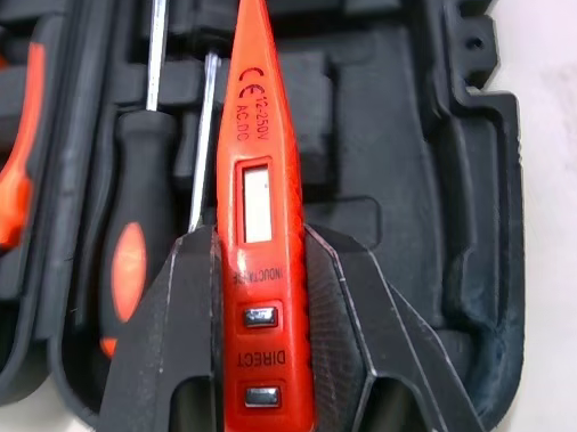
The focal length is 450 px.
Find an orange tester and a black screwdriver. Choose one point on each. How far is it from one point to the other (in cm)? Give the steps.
Orange tester: at (256, 159), depth ≈ 9.5 cm
Black screwdriver: at (133, 216), depth ≈ 15.9 cm
Gap across the image ≈ 4.1 cm
Depth gap = 15.9 - 9.5 = 6.4 cm
Straight-line distance = sqrt(gap across the image^2 + depth gap^2) = sqrt(4.1^2 + 6.4^2) = 7.6 cm
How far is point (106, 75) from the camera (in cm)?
18.3
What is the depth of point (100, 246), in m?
0.160
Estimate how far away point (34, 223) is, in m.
0.164
